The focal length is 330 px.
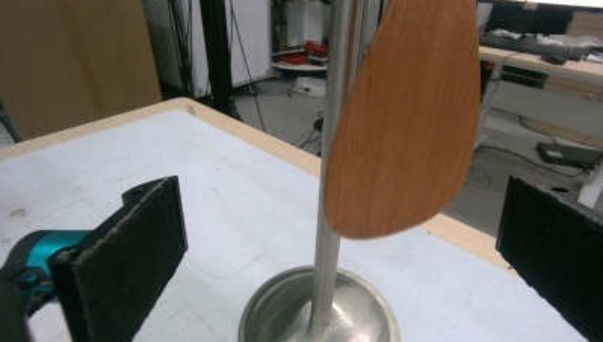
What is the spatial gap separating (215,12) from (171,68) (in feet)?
3.589

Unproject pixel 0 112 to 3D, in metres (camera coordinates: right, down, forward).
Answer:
(-1.809, -0.350, 1.989)

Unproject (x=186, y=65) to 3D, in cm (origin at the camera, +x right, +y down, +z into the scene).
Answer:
(-52.2, -47.7, 150.1)

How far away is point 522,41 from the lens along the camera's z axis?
138.1 cm

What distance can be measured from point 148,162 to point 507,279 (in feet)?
1.752

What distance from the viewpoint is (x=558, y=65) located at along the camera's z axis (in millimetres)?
1148

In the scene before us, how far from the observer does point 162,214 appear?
79mm

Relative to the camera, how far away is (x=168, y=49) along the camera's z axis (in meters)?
2.256

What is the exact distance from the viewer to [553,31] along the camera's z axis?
1.727 m

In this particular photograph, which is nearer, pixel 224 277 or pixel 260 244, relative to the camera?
pixel 224 277

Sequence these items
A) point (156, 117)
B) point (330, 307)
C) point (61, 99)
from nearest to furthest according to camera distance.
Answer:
point (330, 307), point (156, 117), point (61, 99)

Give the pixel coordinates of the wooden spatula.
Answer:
(404,117)

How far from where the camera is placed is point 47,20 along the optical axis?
5.086ft

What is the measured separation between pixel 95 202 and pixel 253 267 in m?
0.259

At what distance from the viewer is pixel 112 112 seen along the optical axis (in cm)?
191.0

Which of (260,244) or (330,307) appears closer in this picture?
(330,307)

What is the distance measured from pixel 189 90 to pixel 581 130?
73.31 inches

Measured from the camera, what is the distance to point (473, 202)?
1.520 metres
